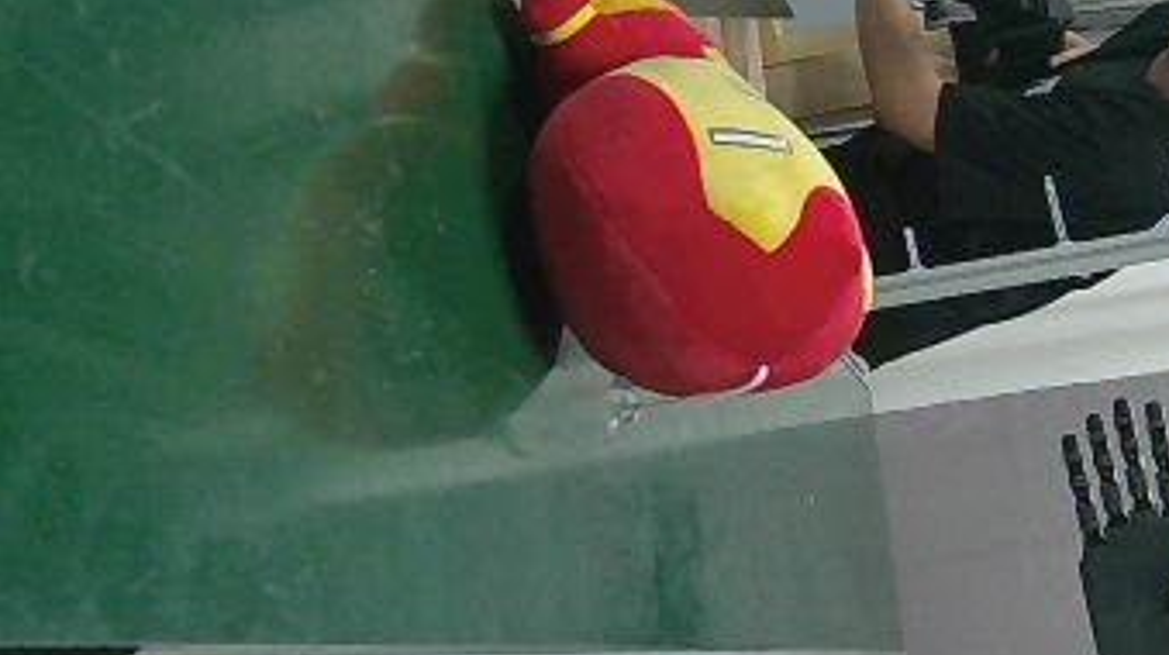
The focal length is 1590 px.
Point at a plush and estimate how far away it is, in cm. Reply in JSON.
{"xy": [701, 253], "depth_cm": 54.7}
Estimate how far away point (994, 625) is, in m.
1.781
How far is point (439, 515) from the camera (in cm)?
44.5
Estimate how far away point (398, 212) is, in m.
0.453
